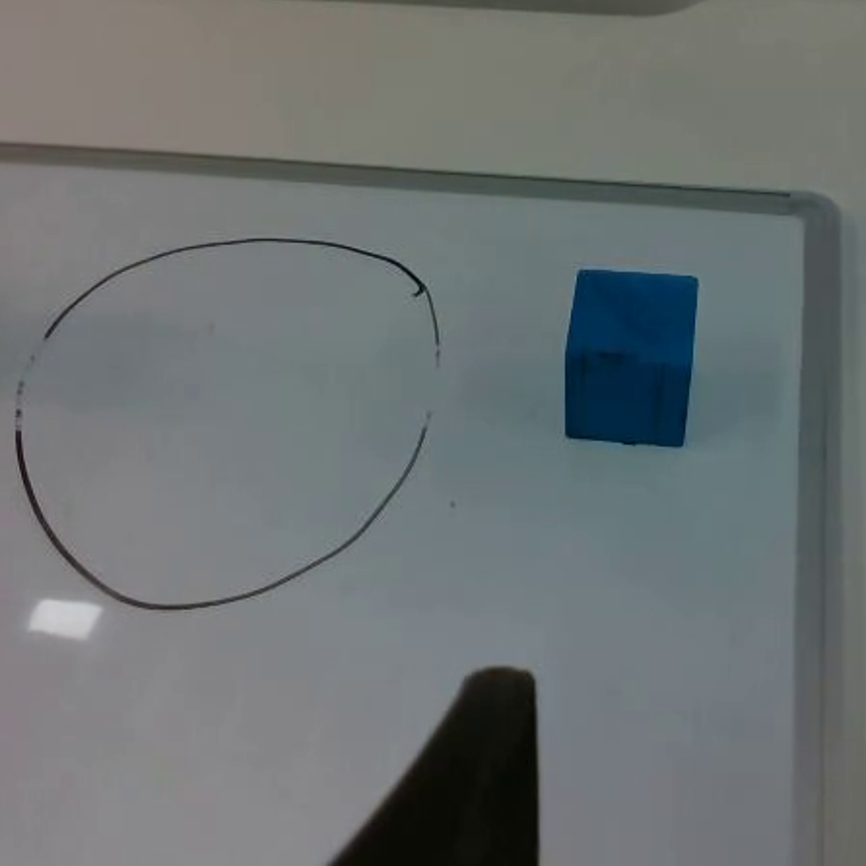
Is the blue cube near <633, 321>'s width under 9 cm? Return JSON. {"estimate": true}
